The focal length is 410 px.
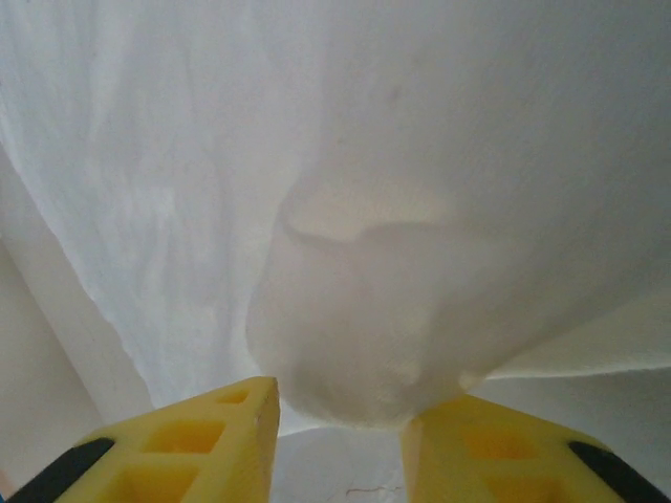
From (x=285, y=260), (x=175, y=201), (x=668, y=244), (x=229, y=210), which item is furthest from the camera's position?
(x=175, y=201)

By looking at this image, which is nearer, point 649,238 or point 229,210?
point 649,238

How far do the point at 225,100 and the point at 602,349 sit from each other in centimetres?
11.6

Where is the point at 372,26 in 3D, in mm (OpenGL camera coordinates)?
(8, 46, -85)

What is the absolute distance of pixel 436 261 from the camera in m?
0.09

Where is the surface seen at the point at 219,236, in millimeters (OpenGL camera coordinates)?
(-43, 6, -157)

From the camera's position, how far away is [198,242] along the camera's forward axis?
0.559 ft

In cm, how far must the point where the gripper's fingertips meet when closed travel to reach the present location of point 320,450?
9.1

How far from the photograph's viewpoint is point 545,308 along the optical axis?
0.08 metres

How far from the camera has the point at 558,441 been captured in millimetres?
64

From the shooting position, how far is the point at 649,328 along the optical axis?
0.236 feet

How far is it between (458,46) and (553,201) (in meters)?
0.03

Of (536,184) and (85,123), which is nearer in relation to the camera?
(536,184)

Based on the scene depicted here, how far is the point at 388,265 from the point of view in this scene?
97 millimetres

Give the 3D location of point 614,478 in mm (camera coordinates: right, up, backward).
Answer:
(38, -31, -56)

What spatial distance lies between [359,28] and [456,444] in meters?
0.08

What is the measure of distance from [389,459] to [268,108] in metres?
0.12

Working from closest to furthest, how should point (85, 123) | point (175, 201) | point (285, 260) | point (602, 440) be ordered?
point (602, 440), point (285, 260), point (175, 201), point (85, 123)

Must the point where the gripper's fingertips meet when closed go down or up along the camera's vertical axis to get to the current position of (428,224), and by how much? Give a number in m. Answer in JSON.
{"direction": "up", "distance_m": 0.039}

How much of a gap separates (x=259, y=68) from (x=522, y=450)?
4.16 inches

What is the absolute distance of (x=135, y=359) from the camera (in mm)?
312

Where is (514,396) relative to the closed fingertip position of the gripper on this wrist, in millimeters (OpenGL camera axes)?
(41, 0, -2)

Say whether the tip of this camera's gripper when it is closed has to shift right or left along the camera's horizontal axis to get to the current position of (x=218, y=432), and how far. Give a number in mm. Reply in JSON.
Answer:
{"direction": "left", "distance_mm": 21}

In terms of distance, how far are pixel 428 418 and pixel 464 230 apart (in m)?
0.04

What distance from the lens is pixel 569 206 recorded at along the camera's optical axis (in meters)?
0.07

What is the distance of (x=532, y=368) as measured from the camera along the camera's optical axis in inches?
3.46
